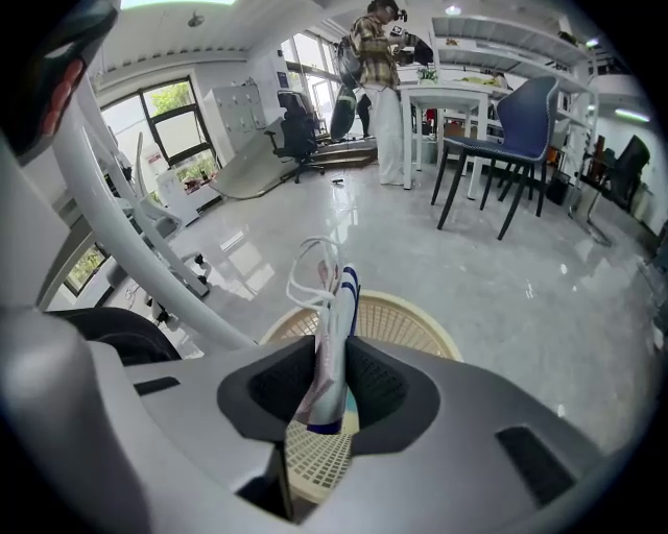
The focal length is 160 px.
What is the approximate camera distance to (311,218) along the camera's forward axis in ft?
3.50

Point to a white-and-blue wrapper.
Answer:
(334,313)

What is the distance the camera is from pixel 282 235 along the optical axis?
983 millimetres

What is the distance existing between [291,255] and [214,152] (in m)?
3.40

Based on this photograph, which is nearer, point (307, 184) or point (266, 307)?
point (266, 307)

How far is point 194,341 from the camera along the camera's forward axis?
1.671 ft

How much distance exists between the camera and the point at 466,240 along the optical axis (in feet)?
2.04

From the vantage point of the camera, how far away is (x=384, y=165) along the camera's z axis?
118.1cm

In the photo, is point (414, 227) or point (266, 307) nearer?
point (266, 307)

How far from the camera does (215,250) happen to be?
1066mm

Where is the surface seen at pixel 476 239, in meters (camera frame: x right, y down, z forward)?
(0.721, -0.119, 0.608)

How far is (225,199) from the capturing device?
7.861 feet

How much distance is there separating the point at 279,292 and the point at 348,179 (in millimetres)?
1480

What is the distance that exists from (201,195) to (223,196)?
1.370 feet

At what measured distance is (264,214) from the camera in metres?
1.35

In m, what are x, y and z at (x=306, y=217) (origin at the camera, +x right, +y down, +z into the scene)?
(-0.166, -0.330, 1.100)

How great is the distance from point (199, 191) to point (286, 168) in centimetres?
161.5

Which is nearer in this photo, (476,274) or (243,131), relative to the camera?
(476,274)
